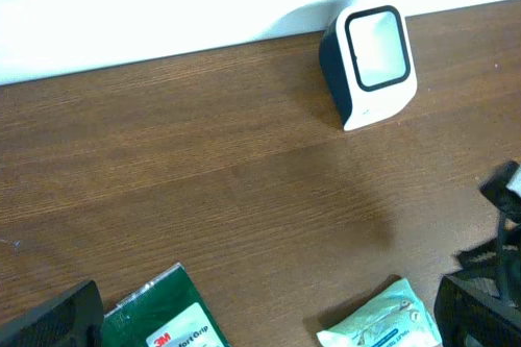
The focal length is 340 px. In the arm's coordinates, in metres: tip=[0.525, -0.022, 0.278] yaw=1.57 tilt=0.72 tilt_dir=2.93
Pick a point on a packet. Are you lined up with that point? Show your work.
Packet: pixel (389, 331)
Where the gripper would land if lowered vertically: (221, 269)
Offset right in the picture ≈ 0.178 m
Offset up in the picture ≈ -0.063 m
Picture right, in the arm's axes = (cos(yaw), sin(yaw)) = (cos(1.57), sin(1.57)) = (0.001, 1.000)
Picture up, in the arm's axes = (-sin(yaw), cos(yaw)) = (-1.000, 0.001)
Move = offset right × picture right + offset up × picture up = 0.178 × (0.001, 1.000) + (-0.063) × (-1.000, 0.001) = (0.063, 0.178) m
Target = tip + move = (0.525, -0.022) + (0.063, 0.178) = (0.588, 0.156) m
Distance to move = √(0.063² + 0.178²) = 0.189 m
Lined up (within 0.02 m)? 0.189 ≥ 0.02, so no
